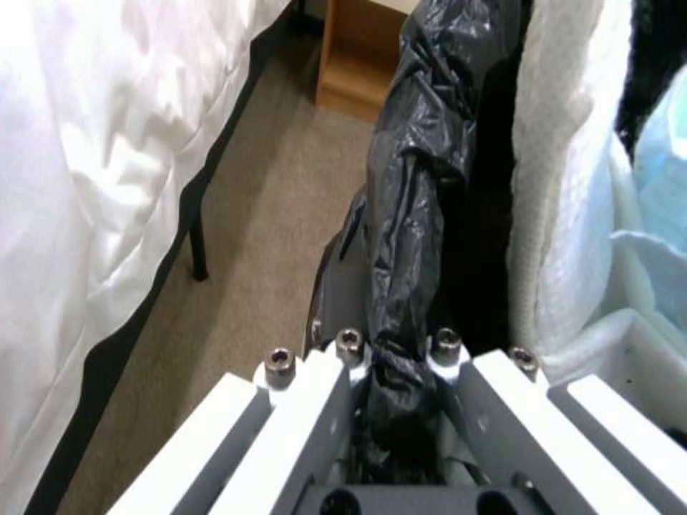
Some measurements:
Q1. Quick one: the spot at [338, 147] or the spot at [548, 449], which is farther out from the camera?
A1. Between the spot at [548, 449] and the spot at [338, 147], the greater distance from the camera belongs to the spot at [338, 147].

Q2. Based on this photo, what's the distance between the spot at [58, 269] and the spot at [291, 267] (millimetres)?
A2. The spot at [58, 269] and the spot at [291, 267] sit about 569 millimetres from each other.

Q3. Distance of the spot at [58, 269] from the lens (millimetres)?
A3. The distance between the lens and the spot at [58, 269] is 202 millimetres.

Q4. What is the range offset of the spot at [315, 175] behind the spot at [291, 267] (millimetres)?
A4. From the camera, the spot at [315, 175] is more distant than the spot at [291, 267] by 172 millimetres.

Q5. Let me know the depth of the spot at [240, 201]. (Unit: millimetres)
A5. The range from the camera to the spot at [240, 201] is 832 millimetres.

